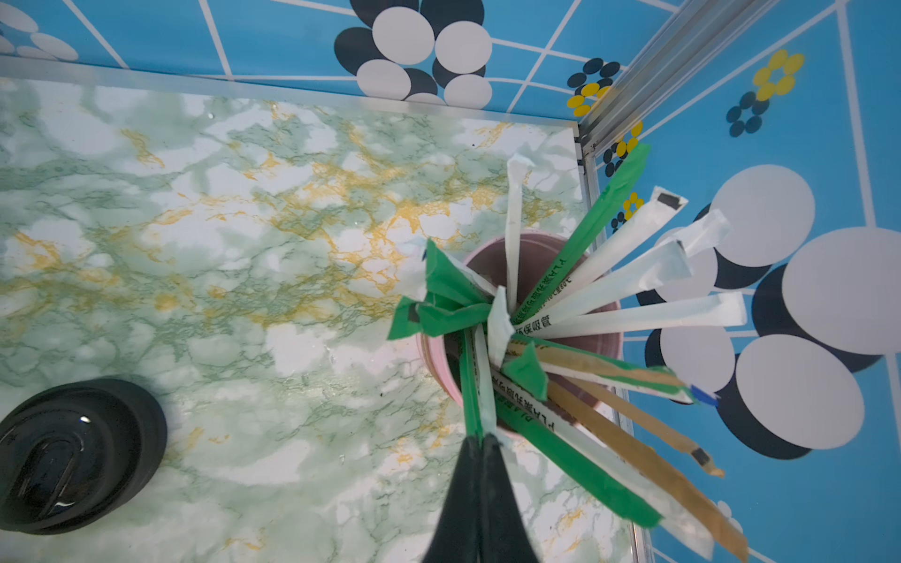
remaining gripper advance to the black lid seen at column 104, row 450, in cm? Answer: Something like 6 cm.
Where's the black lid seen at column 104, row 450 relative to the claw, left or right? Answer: Going by the photo, left.
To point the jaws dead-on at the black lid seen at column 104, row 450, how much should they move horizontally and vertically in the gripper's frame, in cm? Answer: Go 22 cm to the left and 9 cm down.
